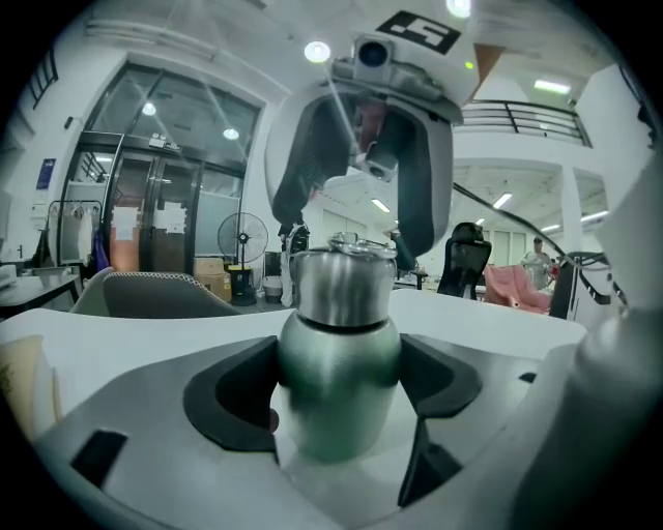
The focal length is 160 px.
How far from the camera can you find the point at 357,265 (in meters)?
0.065

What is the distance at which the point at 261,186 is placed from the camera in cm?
284.5

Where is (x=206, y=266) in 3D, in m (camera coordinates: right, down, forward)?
(-2.080, 0.065, 2.141)

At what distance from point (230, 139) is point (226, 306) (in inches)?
152.11

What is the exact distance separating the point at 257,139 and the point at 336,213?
2881 mm

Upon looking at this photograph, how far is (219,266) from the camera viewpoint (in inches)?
90.53

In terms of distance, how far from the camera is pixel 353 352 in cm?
6.5

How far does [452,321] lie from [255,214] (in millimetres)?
3310

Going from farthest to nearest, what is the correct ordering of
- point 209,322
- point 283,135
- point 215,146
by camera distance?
point 215,146 → point 209,322 → point 283,135

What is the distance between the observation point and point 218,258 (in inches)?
99.93

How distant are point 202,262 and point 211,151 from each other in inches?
84.35

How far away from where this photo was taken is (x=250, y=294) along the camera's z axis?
2.438 m

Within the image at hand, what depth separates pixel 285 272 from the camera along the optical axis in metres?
2.231

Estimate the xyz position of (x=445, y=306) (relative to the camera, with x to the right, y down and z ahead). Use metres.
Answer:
(0.309, 0.123, 0.372)

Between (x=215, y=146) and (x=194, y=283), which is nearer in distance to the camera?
(x=194, y=283)

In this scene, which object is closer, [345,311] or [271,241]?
[345,311]

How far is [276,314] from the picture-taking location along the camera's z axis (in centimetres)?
29.8
